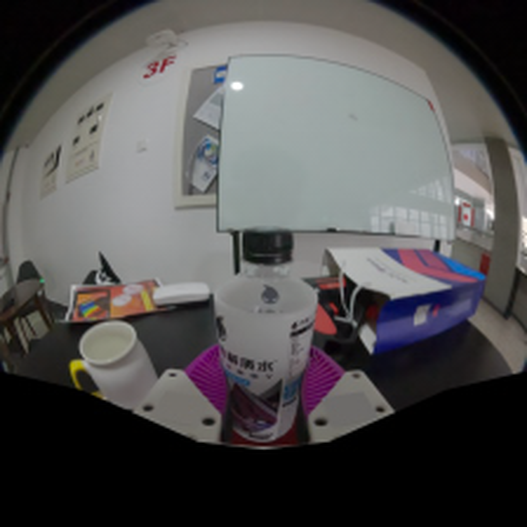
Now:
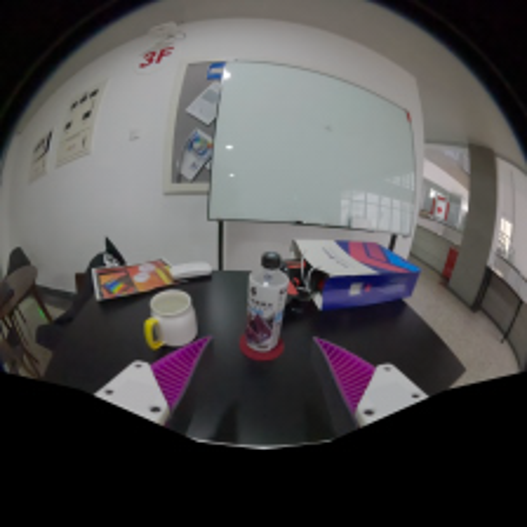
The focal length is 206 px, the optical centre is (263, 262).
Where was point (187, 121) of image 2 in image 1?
[195, 127]
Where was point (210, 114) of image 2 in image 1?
[220, 118]
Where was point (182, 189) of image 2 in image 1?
[195, 202]
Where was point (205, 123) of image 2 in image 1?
[215, 128]
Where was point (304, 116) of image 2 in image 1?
[323, 105]
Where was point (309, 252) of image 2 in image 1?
[349, 265]
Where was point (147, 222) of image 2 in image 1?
[157, 240]
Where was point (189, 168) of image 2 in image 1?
[201, 178]
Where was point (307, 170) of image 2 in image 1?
[335, 165]
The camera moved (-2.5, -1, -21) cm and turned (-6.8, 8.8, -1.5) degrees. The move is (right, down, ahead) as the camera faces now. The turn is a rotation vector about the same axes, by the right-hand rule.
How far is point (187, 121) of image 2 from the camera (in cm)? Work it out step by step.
Same point in image 1: (195, 127)
Lens distortion: too large to triangulate
Estimated depth ≈ 100.7 cm
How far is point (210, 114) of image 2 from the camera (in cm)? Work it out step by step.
Same point in image 1: (220, 118)
Lens distortion: too large to triangulate
Estimated depth ≈ 101.3 cm
